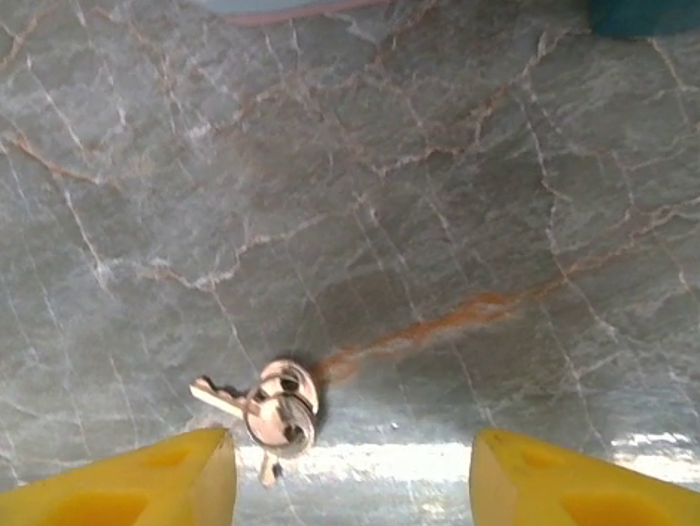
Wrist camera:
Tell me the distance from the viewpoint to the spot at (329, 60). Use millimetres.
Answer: 112 millimetres
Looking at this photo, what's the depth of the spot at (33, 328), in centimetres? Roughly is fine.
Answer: 14 centimetres
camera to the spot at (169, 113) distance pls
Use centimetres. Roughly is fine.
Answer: 12 centimetres
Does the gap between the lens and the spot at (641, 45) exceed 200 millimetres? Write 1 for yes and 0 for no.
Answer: 0
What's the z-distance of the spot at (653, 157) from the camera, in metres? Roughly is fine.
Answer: 0.10 metres
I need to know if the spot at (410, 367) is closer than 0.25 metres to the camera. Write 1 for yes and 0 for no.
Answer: 1
